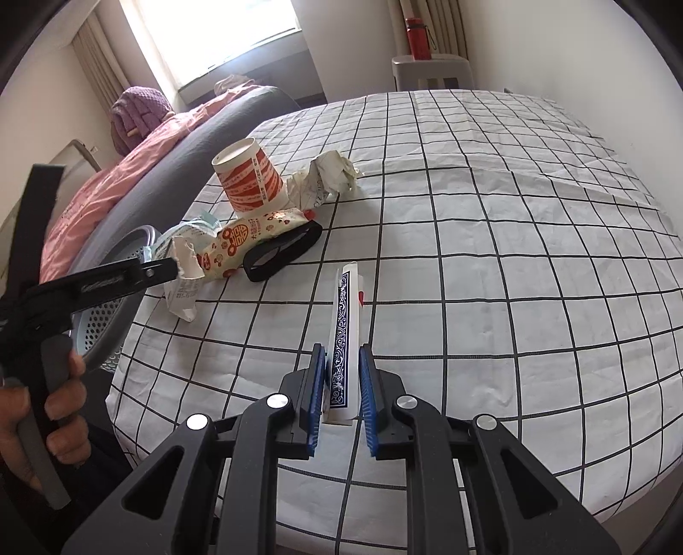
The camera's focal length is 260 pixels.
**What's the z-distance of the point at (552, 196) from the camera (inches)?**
7.4 in or so.

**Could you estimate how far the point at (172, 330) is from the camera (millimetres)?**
I'd estimate 216 mm.

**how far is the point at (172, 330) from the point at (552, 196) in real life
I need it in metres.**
Roughly 0.400 m in a straight line.

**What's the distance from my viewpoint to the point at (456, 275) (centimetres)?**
Around 17.3 cm.

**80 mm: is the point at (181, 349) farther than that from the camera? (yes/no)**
Yes

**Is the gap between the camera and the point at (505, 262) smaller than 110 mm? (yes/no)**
No

